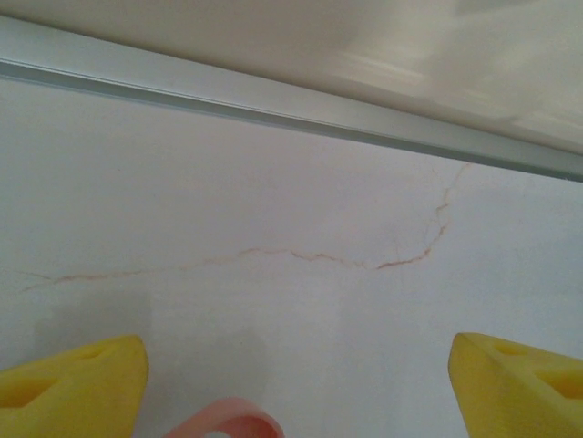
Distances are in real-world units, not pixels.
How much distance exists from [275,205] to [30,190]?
9.0 cm

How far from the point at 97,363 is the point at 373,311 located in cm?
12.4

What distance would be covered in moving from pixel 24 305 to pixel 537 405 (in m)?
0.136

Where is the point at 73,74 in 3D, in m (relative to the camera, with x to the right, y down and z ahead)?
(-0.083, -0.055, 0.135)

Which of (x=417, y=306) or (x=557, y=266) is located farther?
(x=557, y=266)

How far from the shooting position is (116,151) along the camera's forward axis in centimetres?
13.4

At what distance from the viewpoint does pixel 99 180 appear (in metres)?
0.130

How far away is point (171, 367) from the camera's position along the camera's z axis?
0.410 ft

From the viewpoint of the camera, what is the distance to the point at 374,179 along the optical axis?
19.0cm

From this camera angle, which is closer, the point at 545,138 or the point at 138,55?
the point at 138,55

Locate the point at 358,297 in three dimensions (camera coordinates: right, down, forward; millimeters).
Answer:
(31, 37, 167)

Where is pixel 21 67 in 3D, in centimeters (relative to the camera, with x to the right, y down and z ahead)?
(-9.8, -5.4, 12.8)

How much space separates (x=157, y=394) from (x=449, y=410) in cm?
14.0

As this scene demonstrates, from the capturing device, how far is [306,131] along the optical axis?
0.586ft

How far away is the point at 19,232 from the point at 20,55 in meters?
0.066

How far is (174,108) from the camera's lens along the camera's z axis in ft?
0.491

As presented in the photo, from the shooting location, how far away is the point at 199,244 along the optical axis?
140mm

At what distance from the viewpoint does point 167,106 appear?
148mm

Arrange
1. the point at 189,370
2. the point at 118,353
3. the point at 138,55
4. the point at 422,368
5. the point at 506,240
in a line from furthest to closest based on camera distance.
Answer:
the point at 506,240 → the point at 422,368 → the point at 138,55 → the point at 189,370 → the point at 118,353

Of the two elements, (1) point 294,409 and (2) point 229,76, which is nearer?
(1) point 294,409

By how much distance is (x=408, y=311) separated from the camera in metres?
0.178

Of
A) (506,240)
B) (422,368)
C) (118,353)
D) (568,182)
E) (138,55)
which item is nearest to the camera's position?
(118,353)

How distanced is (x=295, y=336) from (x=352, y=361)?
30 millimetres
